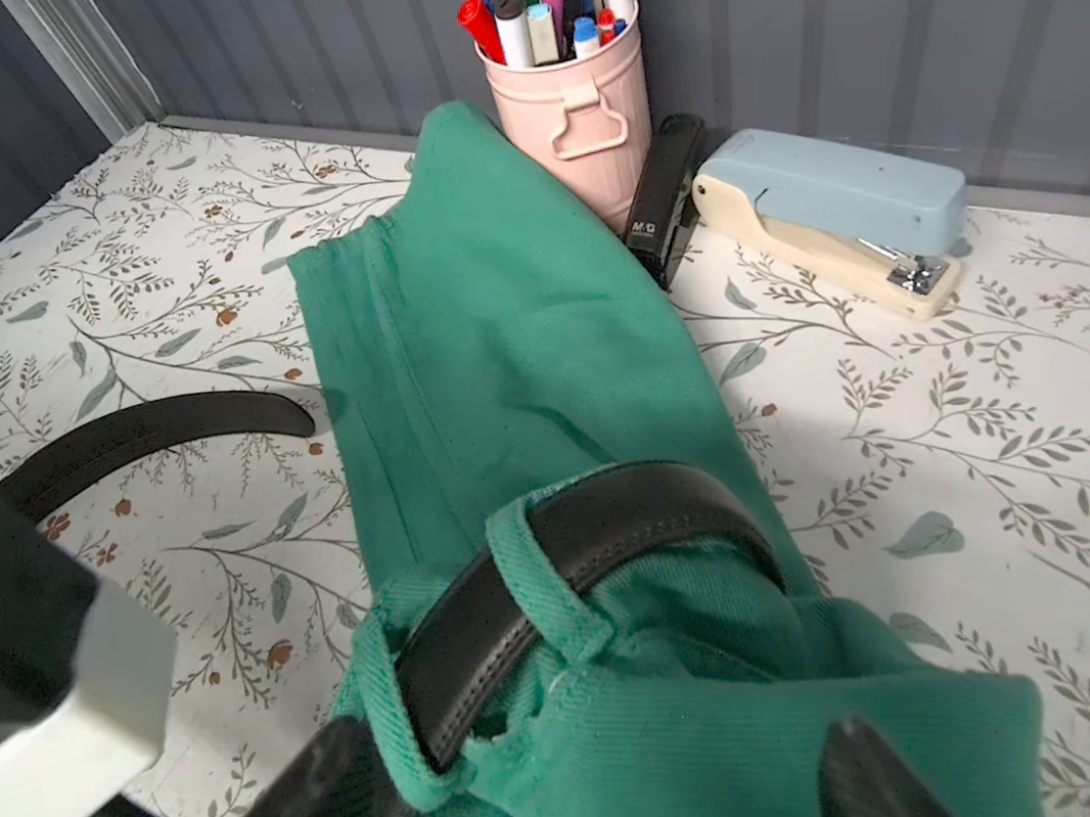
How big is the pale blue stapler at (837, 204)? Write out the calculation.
True size ~ 13.6 cm
Edges: (712, 153), (949, 250)
Apparent size = sqrt((949 - 712)**2 + (250 - 153)**2) = 256 px
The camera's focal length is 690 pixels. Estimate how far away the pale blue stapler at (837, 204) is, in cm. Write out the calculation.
Depth = focal length * true size / apparent size = 690 * 13.6 / 256 = 36.7 cm
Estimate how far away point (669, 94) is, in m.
0.473
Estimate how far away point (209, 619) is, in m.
0.329
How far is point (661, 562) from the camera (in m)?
0.173
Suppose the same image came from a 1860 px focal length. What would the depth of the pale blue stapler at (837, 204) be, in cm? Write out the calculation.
Depth = focal length * true size / apparent size = 1860 * 13.6 / 256 = 98.8 cm
